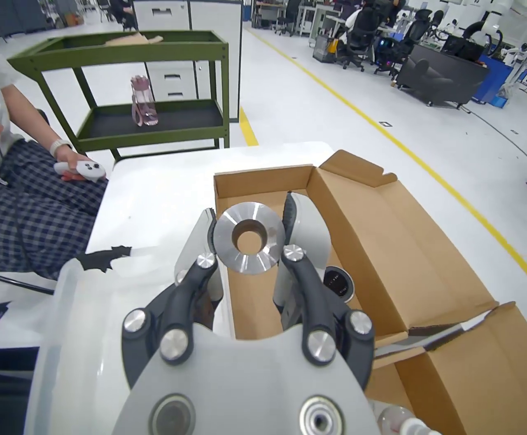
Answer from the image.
**Question:** To slide the bottle located at (143, 108) toward the metal disc located at (242, 218), which way should I push it, left or right, from the camera's view?
**Answer:** right

**Question:** If I put my fingers on the right side of the metal disc located at (242, 218), from the camera's view, are they between the metal disc located at (242, 218) and the bottle located at (143, 108)?
**Answer:** no

**Question:** If a robot cleared objects in order of distance from the camera, farthest first, would the metal disc located at (242, 218) be cleared before the bottle located at (143, 108)?
**Answer:** no

**Question:** Is it correct to say that the metal disc located at (242, 218) sits farther from the camera than the bottle located at (143, 108)?
**Answer:** no

